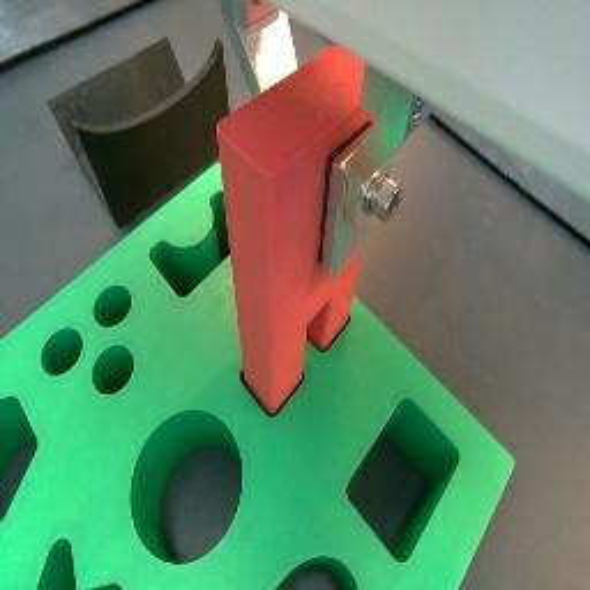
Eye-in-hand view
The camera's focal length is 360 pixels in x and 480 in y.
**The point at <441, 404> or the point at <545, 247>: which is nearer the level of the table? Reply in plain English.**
It's the point at <545, 247>.

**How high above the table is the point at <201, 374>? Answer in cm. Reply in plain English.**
Its height is 4.9 cm.

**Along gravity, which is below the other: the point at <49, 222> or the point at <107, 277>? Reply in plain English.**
It's the point at <49, 222>.

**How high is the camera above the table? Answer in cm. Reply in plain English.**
The camera is at 22.9 cm.

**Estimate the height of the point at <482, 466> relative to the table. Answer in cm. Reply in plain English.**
Its height is 4.9 cm.

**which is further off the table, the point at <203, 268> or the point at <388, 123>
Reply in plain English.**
The point at <388, 123> is higher.

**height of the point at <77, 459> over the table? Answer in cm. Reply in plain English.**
It's 4.9 cm up.

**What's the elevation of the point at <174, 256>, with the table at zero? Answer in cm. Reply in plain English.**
It's 4.1 cm up.

